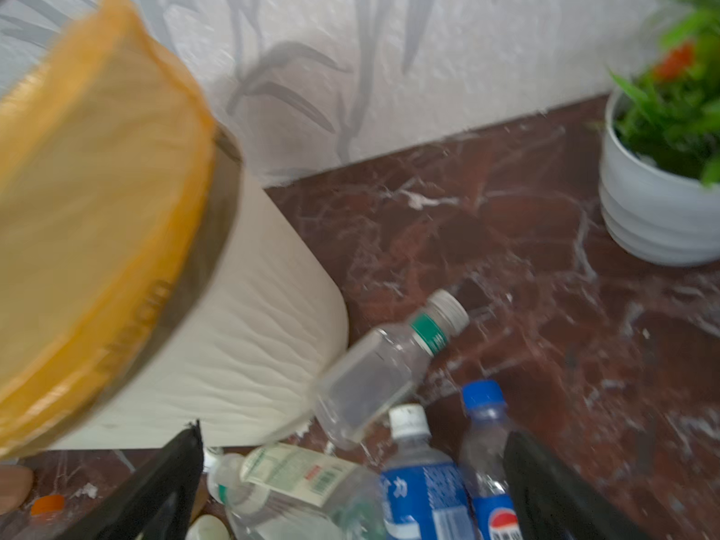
the blue-labelled bottle @ (426, 506) offset from the fingertips along pointing direction:
5.5 centimeters.
the blue Pepsi bottle @ (480, 461) approach-axis distance ahead of gripper:
7.3 centimeters.
end effector to the white flowerpot @ (673, 222) axial:
13.8 centimeters.
left or right from the jaws to the blue Pepsi bottle @ (480, 461):
Right.
the white flowerpot @ (673, 222) L/R of the gripper:
Right.
